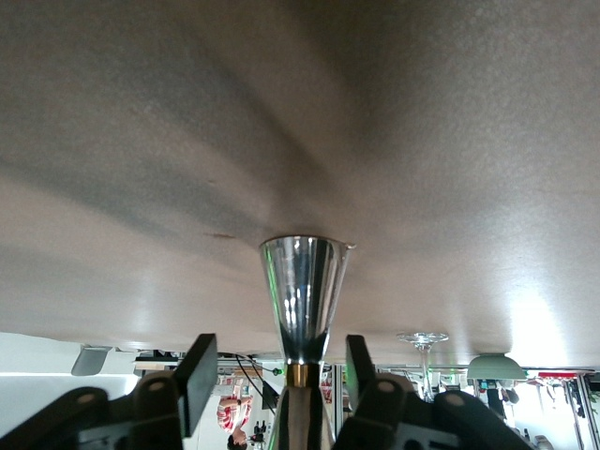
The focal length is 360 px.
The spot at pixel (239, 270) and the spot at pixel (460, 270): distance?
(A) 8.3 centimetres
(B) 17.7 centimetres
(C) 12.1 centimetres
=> C
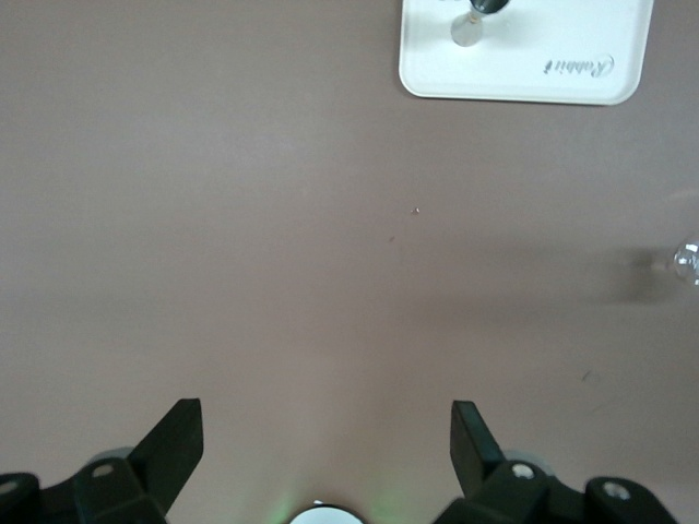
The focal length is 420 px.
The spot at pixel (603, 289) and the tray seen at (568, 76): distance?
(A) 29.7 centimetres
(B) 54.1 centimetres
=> A
